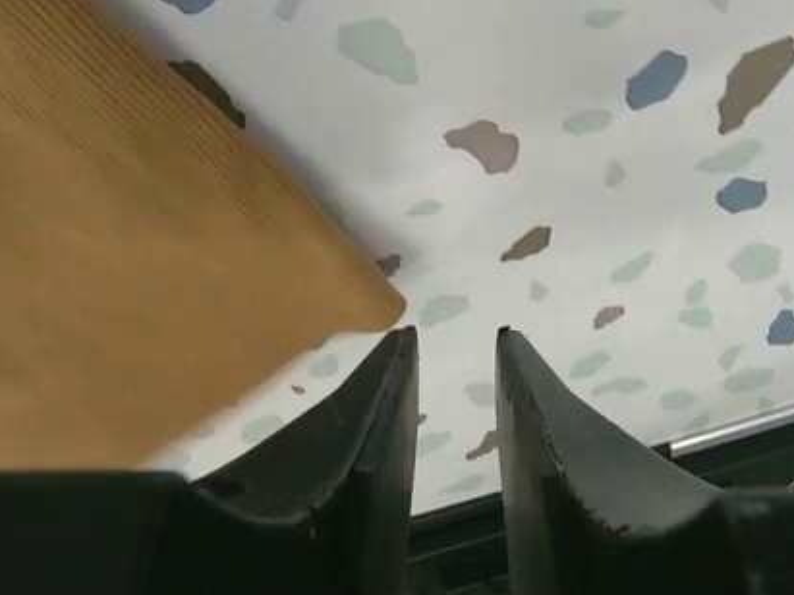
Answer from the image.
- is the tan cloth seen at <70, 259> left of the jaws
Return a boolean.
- True
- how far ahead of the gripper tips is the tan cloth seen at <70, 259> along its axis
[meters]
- 0.021 meters
